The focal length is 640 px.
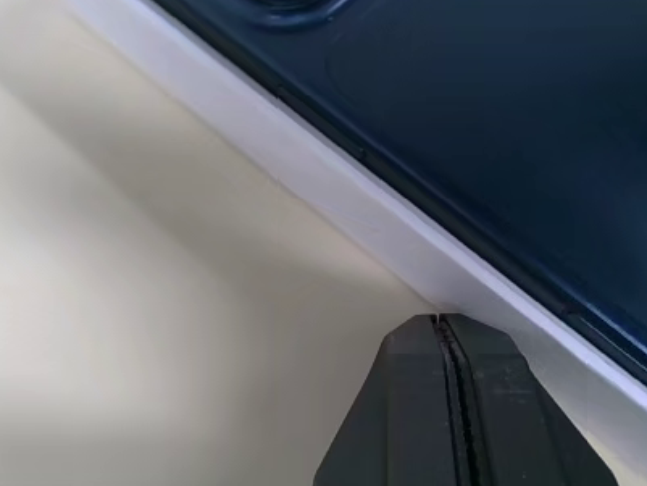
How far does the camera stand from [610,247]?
0.085 m

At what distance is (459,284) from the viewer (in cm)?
8.9

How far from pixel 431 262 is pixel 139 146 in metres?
0.056

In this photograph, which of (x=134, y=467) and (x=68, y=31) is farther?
(x=68, y=31)

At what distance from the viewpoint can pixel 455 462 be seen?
0.201 feet

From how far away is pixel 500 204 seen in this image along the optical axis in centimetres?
8.8

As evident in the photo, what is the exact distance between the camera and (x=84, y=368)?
9.8 cm

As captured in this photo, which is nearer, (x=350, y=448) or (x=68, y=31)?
(x=350, y=448)

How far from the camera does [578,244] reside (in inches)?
3.37

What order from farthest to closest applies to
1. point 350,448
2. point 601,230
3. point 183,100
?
point 183,100 → point 601,230 → point 350,448

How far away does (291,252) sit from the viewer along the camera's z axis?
0.108 metres

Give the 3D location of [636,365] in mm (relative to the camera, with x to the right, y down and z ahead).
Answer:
(41, 16, 80)

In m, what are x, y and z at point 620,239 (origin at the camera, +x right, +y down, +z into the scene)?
(0.041, -0.001, 0.086)

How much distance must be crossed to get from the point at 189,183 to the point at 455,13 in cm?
5.2

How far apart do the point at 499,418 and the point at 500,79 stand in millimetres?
54

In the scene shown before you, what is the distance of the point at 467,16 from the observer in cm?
10.0

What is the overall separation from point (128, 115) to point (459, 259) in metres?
0.065
